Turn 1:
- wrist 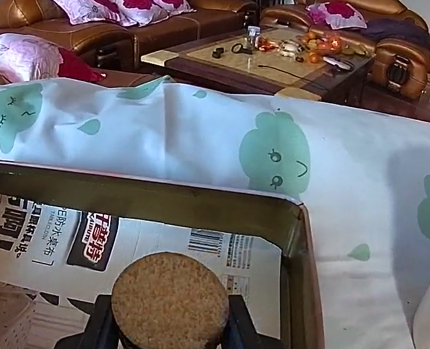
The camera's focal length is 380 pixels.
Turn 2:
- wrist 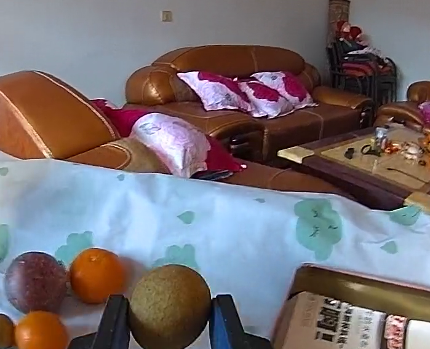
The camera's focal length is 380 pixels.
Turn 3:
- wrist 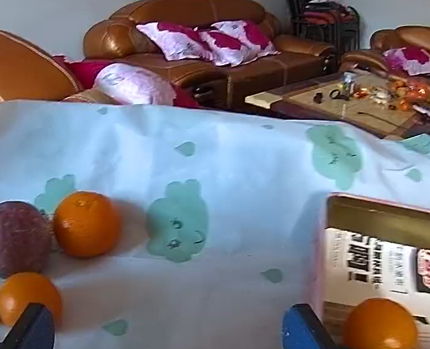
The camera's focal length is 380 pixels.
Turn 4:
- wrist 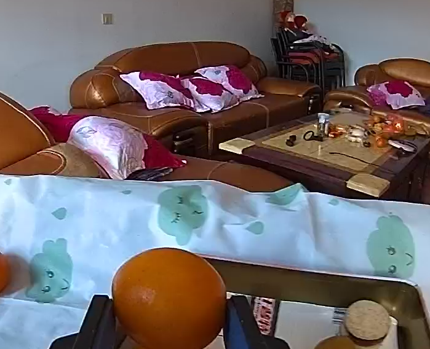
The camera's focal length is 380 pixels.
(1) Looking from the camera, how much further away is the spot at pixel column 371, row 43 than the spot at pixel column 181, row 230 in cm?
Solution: 361.1
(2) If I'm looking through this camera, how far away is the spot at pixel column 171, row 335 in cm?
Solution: 10.6
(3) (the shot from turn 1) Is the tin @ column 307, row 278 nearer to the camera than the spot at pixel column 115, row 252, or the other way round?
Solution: tin @ column 307, row 278
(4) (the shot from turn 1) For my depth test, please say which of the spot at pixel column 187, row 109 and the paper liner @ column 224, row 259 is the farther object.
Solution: spot at pixel column 187, row 109
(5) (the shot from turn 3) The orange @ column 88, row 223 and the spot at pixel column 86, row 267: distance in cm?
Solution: 2.9
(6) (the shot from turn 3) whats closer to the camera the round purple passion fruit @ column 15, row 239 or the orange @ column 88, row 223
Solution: round purple passion fruit
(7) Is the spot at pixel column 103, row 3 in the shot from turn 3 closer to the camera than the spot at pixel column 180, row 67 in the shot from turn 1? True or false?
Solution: false
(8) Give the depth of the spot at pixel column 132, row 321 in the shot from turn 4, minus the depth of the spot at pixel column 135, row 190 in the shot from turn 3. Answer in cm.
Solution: -16.1
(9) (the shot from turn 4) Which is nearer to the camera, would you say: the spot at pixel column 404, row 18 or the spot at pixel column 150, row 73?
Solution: spot at pixel column 150, row 73
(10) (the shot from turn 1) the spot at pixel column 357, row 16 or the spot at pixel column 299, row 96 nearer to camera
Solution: spot at pixel column 299, row 96
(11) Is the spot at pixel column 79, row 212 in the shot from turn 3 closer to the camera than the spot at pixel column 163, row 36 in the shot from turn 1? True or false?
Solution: true
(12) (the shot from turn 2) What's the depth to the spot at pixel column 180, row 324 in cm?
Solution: 10.9
